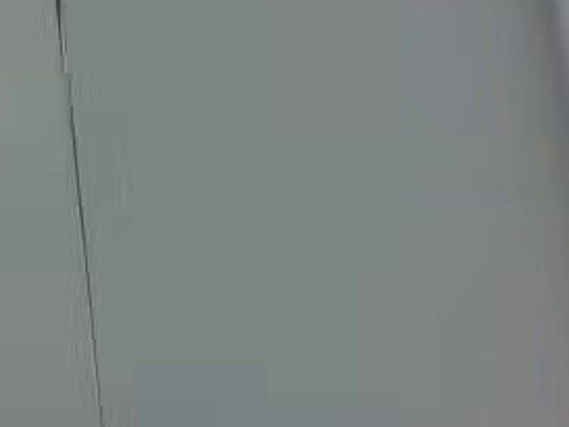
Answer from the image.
Give me the range from the camera to the surface at [105, 73].
86.7 cm.

Please compute the straight-line distance between the surface at [105, 73] and the surface at [15, 265].
14.8 cm.

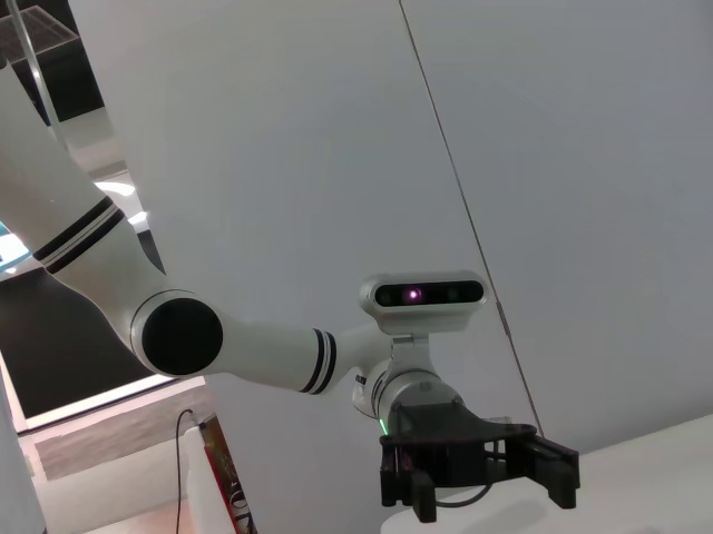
Give me the range from the camera to the surface at [52, 385].
490.1 cm.

Please compute the straight-line distance between the surface at [137, 337] and the surface at [52, 385].
493.9 cm.

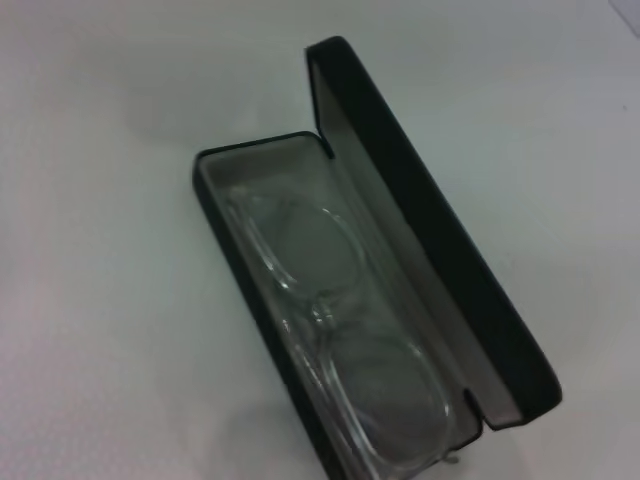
Give me the range from the camera to the surface at [221, 129].
28.4 cm.

Please compute the straight-line distance between the surface at [104, 342] and the surface at [463, 22].
30.7 cm.

